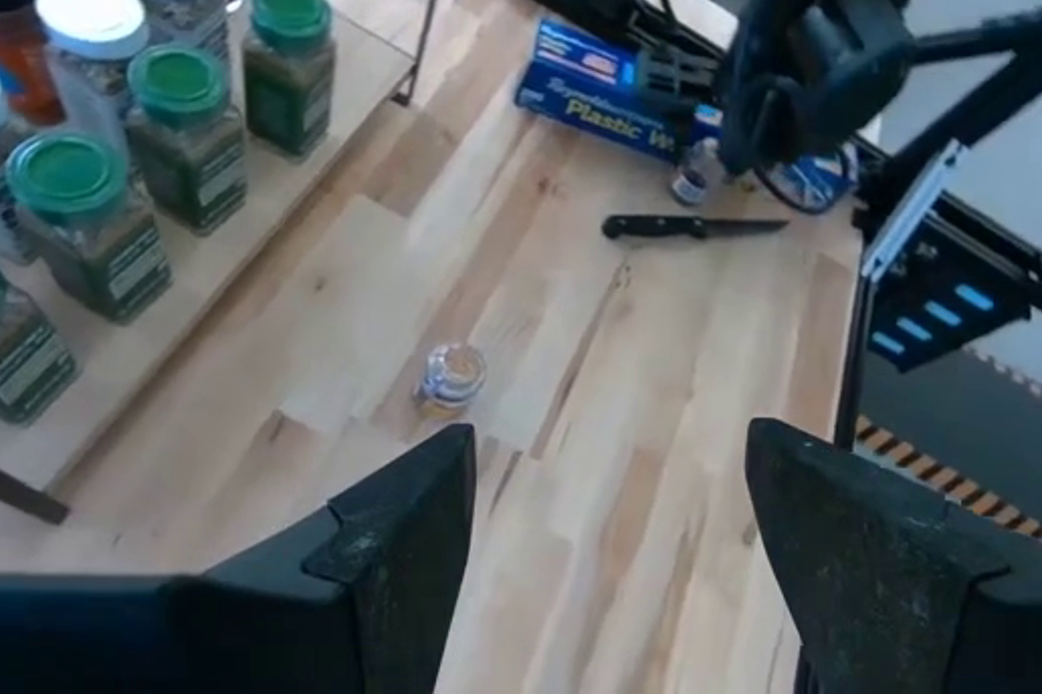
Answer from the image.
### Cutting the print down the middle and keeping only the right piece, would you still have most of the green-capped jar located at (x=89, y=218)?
No.

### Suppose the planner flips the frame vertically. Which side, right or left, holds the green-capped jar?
Left.

